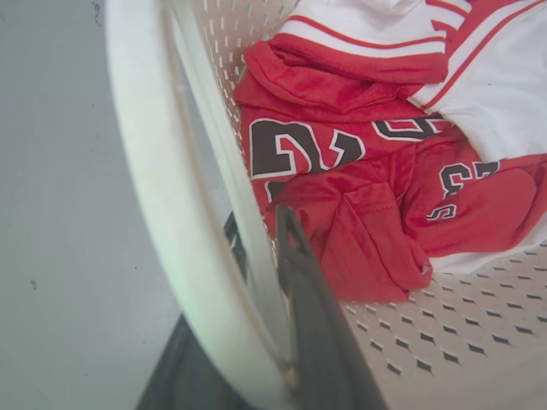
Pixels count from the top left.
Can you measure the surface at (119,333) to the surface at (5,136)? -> 353 millimeters
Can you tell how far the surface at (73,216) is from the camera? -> 408 millimeters
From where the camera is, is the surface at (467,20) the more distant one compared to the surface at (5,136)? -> Nope
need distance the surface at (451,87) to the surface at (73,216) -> 486 millimeters
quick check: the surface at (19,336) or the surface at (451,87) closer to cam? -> The surface at (451,87)
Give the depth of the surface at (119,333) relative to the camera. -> 407 millimeters
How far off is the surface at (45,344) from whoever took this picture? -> 410 millimeters
